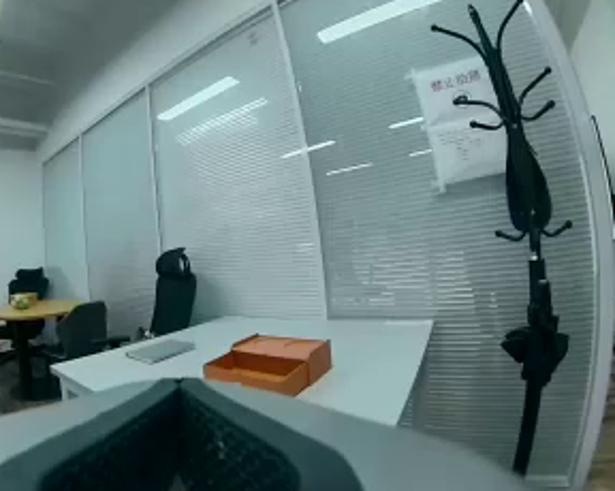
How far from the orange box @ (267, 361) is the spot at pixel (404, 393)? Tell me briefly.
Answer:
1.2 feet
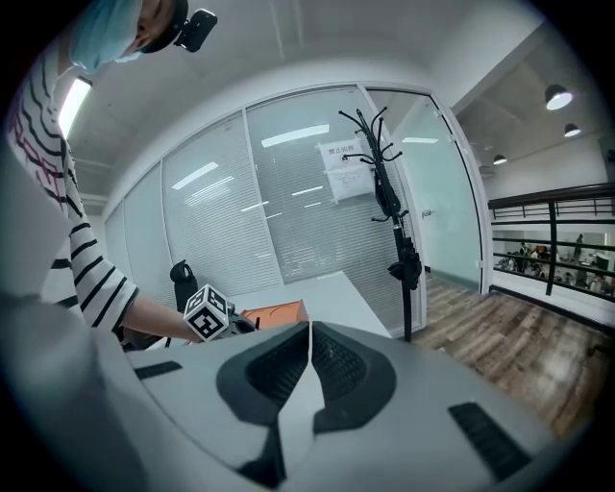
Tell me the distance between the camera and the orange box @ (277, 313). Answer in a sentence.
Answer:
It's 1.5 feet away.
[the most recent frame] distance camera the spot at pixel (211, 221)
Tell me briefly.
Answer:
Maybe 3.6 feet.
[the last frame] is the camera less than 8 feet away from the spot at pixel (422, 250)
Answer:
Yep
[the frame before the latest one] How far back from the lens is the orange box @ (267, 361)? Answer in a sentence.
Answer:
It's roughly 2.9 feet from the lens.
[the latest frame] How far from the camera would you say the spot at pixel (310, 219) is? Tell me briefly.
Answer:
3.4 feet.
